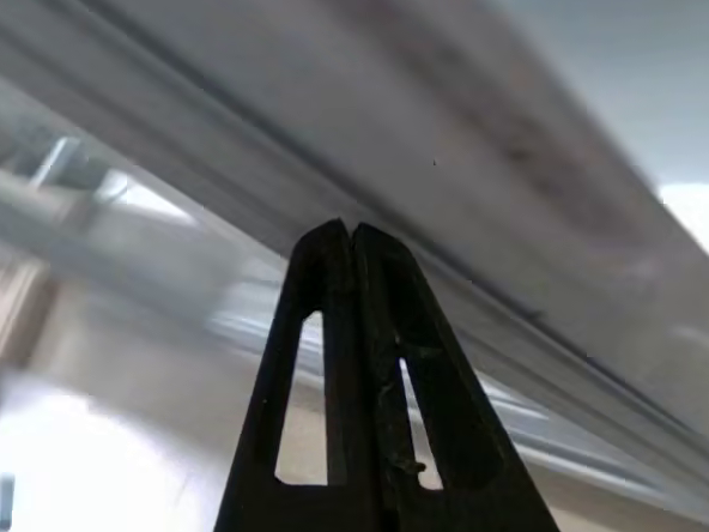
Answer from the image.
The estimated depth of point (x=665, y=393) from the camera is 17.2 cm.
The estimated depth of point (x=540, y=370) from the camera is 15.9 cm.
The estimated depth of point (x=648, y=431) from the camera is 18.1 cm.
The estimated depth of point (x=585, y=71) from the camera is 46.1 cm.
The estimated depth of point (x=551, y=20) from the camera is 49.8 cm.
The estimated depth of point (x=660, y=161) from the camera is 39.9 cm.
